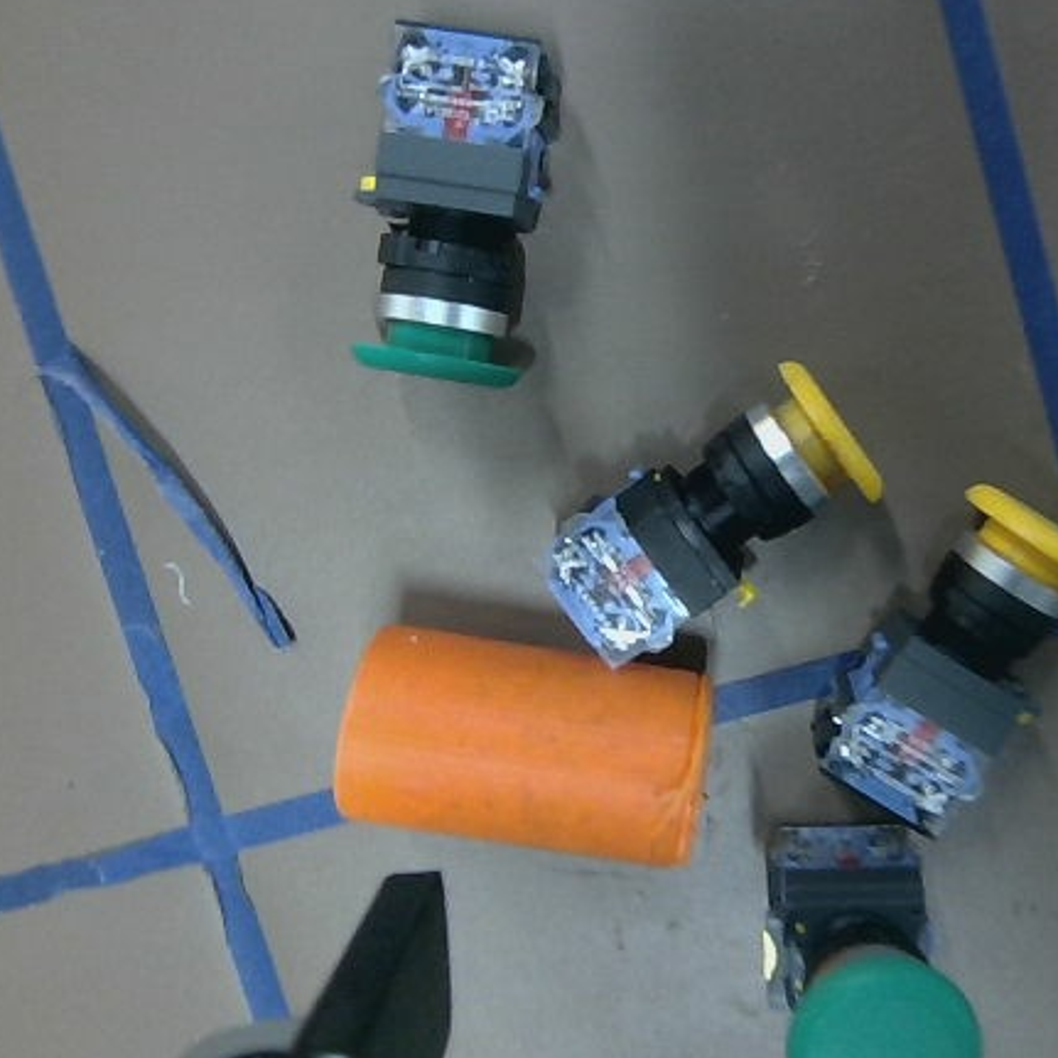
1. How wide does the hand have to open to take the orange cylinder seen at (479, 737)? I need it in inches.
1.7 in
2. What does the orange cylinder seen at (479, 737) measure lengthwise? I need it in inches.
3.1 in
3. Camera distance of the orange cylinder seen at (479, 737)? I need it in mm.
249 mm
